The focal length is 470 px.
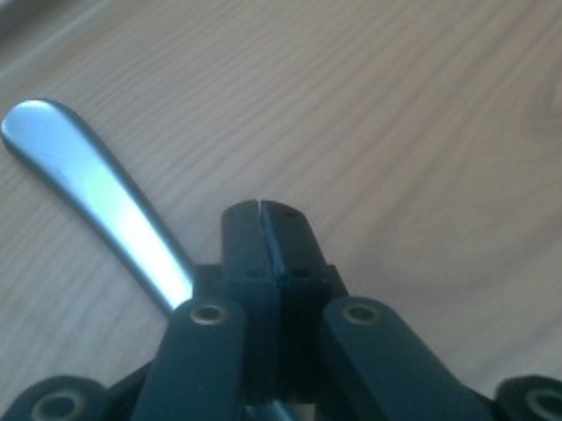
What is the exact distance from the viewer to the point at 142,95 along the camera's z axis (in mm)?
122

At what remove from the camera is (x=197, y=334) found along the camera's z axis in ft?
0.213

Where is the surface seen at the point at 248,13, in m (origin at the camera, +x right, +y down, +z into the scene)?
(-0.010, -0.057, 0.135)

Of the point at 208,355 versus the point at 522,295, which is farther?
the point at 522,295

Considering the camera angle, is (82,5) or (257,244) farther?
(82,5)

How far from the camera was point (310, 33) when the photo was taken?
13.7 cm

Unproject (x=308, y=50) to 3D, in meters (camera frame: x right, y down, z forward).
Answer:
(0.007, -0.046, 0.136)

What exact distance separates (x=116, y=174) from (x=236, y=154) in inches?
1.48

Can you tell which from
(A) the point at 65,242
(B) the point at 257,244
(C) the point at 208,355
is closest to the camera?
(C) the point at 208,355

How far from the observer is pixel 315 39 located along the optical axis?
13.7cm

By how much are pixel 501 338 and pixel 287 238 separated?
2.69 inches

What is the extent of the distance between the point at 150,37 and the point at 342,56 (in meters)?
0.055

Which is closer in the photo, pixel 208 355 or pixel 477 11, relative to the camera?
pixel 208 355

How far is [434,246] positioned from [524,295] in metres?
0.025

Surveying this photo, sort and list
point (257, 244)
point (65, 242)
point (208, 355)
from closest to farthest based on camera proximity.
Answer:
1. point (208, 355)
2. point (257, 244)
3. point (65, 242)

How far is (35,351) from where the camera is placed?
10.0cm

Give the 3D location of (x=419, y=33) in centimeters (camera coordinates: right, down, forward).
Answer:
(4.0, -5.2, 14.4)

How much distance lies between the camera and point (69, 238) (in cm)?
10.8

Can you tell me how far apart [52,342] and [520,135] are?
135 millimetres

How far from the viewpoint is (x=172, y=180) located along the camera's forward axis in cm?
11.7

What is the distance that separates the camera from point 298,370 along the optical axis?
0.264 feet

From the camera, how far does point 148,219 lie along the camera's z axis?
9.1 centimetres

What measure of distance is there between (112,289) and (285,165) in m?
0.054
